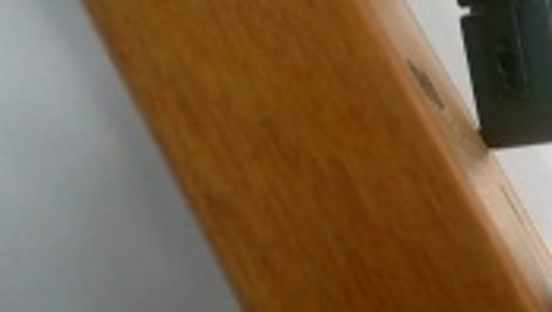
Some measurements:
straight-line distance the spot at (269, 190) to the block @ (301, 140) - 0.6 centimetres.
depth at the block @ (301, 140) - 6.4 centimetres.
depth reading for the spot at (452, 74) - 26.4 centimetres.
